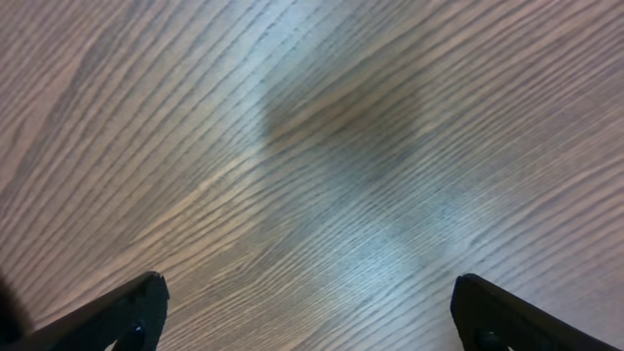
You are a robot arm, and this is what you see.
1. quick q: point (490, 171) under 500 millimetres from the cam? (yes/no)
yes
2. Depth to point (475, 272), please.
257 millimetres
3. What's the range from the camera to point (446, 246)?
251 millimetres
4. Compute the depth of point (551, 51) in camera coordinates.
202 millimetres
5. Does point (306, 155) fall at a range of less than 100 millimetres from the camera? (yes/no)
no
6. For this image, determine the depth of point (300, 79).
215 millimetres
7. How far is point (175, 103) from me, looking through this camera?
224 millimetres
